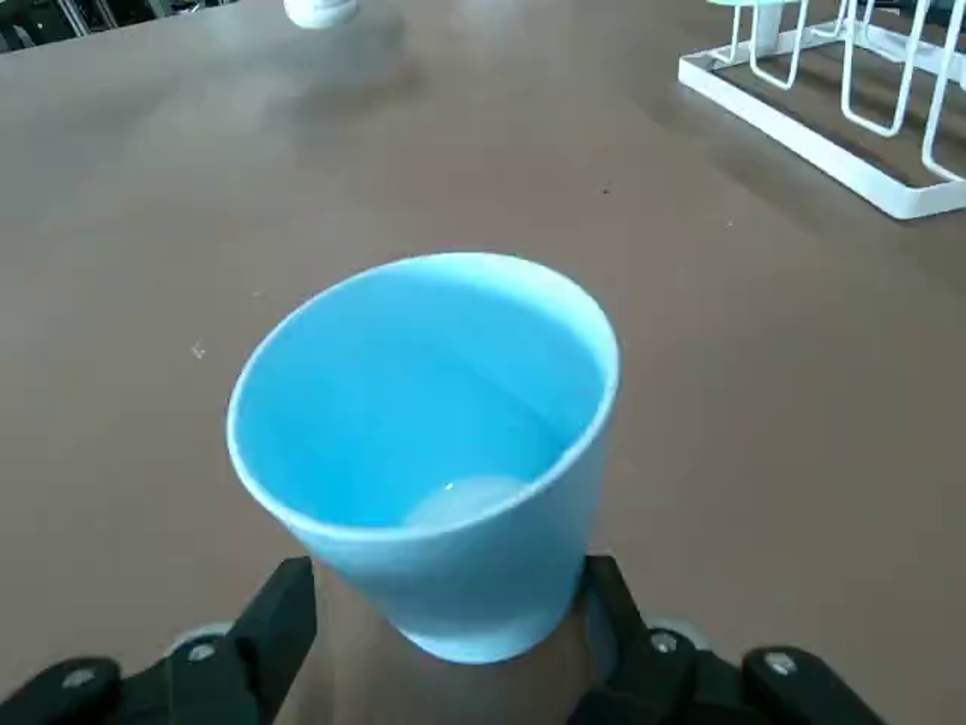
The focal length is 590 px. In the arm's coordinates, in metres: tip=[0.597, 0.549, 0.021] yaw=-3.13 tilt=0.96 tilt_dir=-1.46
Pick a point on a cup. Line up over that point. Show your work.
Cup: pixel (429, 446)
Where the gripper would land: (462, 594)
Offset right in the image: about -0.004 m
Offset up in the image: about 0.027 m
Image right, in the arm's axes = (cos(yaw), sin(yaw)) = (cos(-3.13), sin(-3.13)) = (-1.000, -0.012)
Image up, in the arm's axes = (-sin(yaw), cos(yaw)) = (0.012, -1.000)
Move = offset right * image right + offset up * image up = -0.004 * (-1.000, -0.012) + 0.027 * (0.012, -1.000) = (0.004, -0.027) m
New position = tip + move = (0.597, 0.549) + (0.004, -0.027) = (0.601, 0.522) m
Distance to move = sqrt(0.004^2 + (-0.027)^2) = 0.027 m
Lined up to begin with (within 0.02 m)? 0.027 >= 0.02, so no
